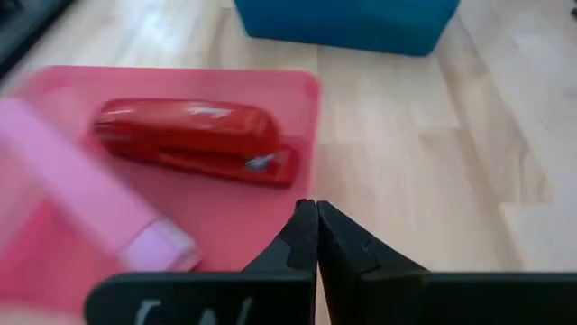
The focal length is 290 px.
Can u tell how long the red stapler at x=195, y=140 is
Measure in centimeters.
close to 17.0 centimeters
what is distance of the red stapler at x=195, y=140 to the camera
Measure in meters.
I'd estimate 0.221 meters.
